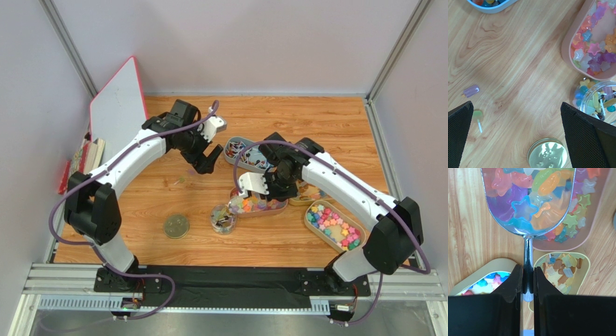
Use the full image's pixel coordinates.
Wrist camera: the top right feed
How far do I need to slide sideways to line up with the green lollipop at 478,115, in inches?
2.9 to the left

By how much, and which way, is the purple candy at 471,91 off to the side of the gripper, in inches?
3.3 to the left

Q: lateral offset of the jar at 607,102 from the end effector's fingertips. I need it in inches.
6.3 to the right

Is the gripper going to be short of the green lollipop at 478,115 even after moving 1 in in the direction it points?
yes

